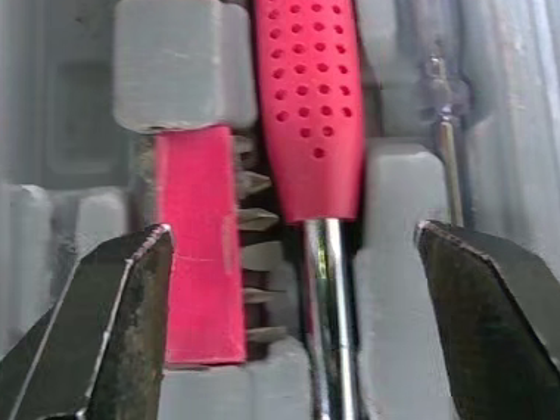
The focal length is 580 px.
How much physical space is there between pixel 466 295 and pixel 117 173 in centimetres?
7.5

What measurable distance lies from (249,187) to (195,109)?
20 millimetres

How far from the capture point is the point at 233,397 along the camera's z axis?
0.375 ft

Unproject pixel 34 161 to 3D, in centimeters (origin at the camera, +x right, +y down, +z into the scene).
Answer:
(-5.3, -1.1, 12.1)

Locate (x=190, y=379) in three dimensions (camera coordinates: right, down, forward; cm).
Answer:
(-1.8, 3.4, 11.3)

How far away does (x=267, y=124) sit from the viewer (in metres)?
0.123

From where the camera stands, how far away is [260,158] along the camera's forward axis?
12.6 cm

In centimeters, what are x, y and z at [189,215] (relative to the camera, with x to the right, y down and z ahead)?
(-1.9, 0.1, 11.7)

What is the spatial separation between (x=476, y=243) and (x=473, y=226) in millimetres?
33

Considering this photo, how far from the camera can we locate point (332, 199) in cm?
12.0

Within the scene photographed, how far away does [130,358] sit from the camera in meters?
0.069

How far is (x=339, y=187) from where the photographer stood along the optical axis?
0.393ft

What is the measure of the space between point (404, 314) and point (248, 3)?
76mm

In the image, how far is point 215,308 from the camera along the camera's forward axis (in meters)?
0.114

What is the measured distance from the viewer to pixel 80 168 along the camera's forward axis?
123mm

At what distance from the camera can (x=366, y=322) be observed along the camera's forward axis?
0.384 feet

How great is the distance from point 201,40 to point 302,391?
0.076 m
